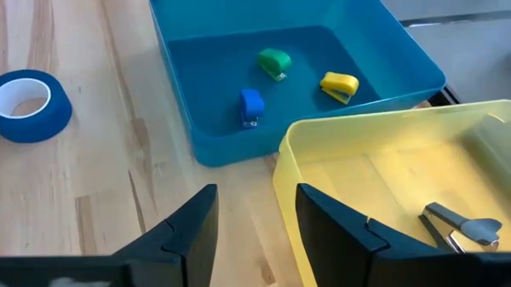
### Does a forward move of 200 mm take the gripper's fingertips past the grey stapler remover @ [459, 229]?
A. Yes B. No
A

### i want the grey stapler remover @ [459, 229] where the blue tape roll @ [24, 104] is. how far left/right, up/down and forward/back in camera terms?
A. left 373 mm; up 106 mm; forward 27 mm B. left 373 mm; down 106 mm; forward 27 mm C. right 373 mm; up 106 mm; forward 27 mm D. right 373 mm; down 106 mm; forward 27 mm
A

